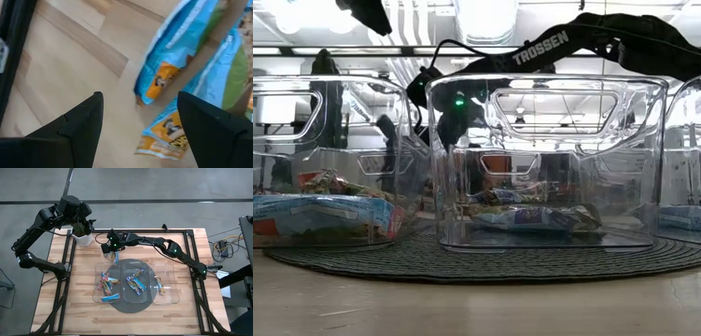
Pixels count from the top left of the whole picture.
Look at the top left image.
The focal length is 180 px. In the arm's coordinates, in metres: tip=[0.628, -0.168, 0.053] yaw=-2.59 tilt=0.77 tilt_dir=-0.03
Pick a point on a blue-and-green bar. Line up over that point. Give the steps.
Blue-and-green bar: pixel (238, 60)
Where the gripper would land: (177, 94)
Error right in the picture ≈ 0.047 m
Error up in the picture ≈ 0.024 m
Picture right, in the arm's axes = (cos(yaw), sin(yaw)) = (cos(-2.59), sin(-2.59)) = (-0.852, -0.524)
Picture up, in the arm's axes = (-sin(yaw), cos(yaw)) = (0.524, -0.852)
Move = error right × picture right + error up × picture up = 0.047 × (-0.852, -0.524) + 0.024 × (0.524, -0.852) = (-0.027, -0.045) m
Target = tip + move = (0.628, -0.168) + (-0.027, -0.045) = (0.601, -0.213) m
Length of the move = √((-0.027)² + (-0.045)²) = 0.052 m
Lined up already (within 0.02 m)? 0.052 ≥ 0.02, so no
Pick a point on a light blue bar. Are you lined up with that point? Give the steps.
Light blue bar: pixel (186, 42)
Where the gripper would land: (177, 94)
Error right in the picture ≈ 0.016 m
Error up in the picture ≈ 0.038 m
Picture right, in the arm's axes = (cos(yaw), sin(yaw)) = (cos(-2.59), sin(-2.59)) = (-0.852, -0.524)
Picture up, in the arm's axes = (-sin(yaw), cos(yaw)) = (0.524, -0.852)
Move = error right × picture right + error up × picture up = 0.016 × (-0.852, -0.524) + 0.038 × (0.524, -0.852) = (0.006, -0.041) m
Target = tip + move = (0.628, -0.168) + (0.006, -0.041) = (0.634, -0.209) m
Length of the move = √(0.006² + (-0.041)²) = 0.041 m
Lined up (within 0.02 m)? 0.041 ≥ 0.02, so no
